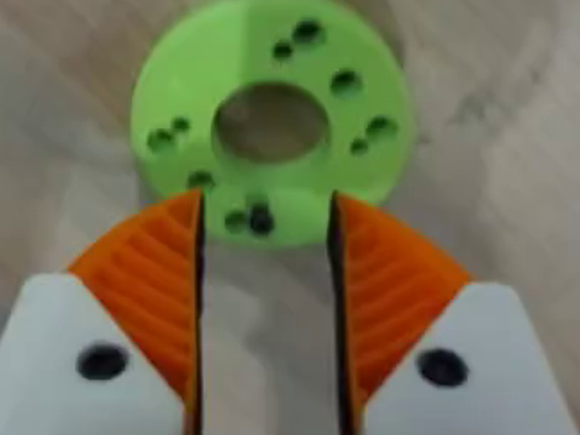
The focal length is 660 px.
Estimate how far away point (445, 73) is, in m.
0.222
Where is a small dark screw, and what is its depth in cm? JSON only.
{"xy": [257, 220], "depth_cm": 22.1}
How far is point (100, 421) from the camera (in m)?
0.109
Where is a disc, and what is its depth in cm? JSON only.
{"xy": [202, 84], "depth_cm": 20.0}
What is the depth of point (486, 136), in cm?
23.4
